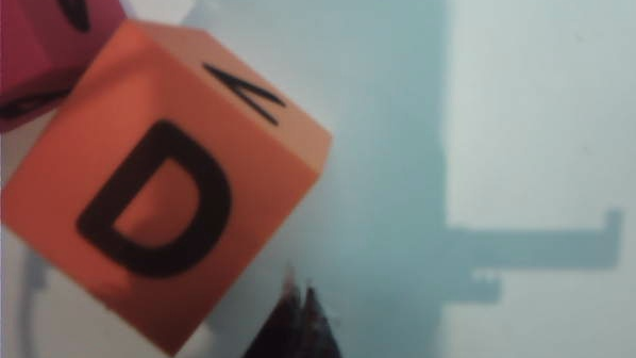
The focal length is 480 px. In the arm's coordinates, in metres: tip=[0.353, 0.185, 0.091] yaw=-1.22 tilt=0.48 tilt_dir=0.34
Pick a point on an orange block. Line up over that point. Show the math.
Orange block: at (173, 161)
Spot straight below the gripper: (319, 216)
Offset right in the picture ≈ -0.028 m
Offset up in the picture ≈ 0.025 m
Picture right, in the arm's axes = (cos(yaw), sin(yaw)) = (cos(-1.22), sin(-1.22)) = (0.344, -0.939)
Picture up, in the arm's axes = (-sin(yaw), cos(yaw)) = (0.939, 0.344)
Move = offset right · picture right + offset up · picture up = -0.028 · (0.344, -0.939) + 0.025 · (0.939, 0.344) = (0.014, 0.035) m
Goal = tip + move = (0.353, 0.185) + (0.014, 0.035) = (0.367, 0.220) m
Distance to move = √(0.014² + 0.035²) = 0.038 m
Lined up before moving (within 0.02 m)? 0.038 ≥ 0.02, so no
